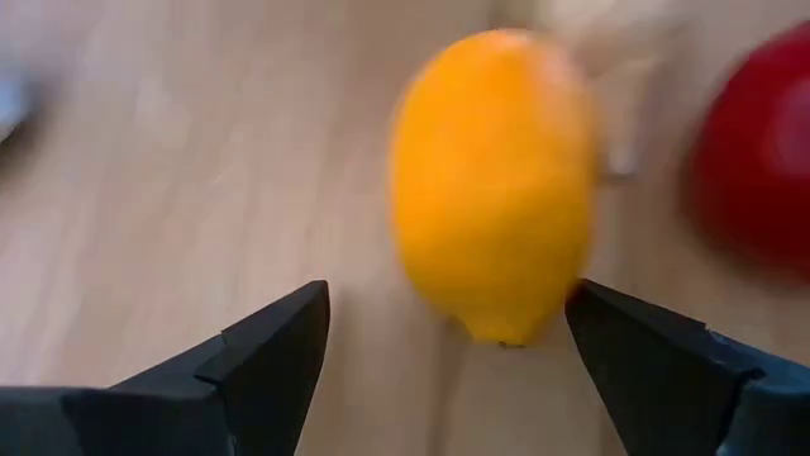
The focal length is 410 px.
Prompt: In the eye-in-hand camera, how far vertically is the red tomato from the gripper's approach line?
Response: 3.1 cm up.

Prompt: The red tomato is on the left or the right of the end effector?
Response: Right.

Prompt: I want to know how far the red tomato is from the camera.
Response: 9.3 cm.

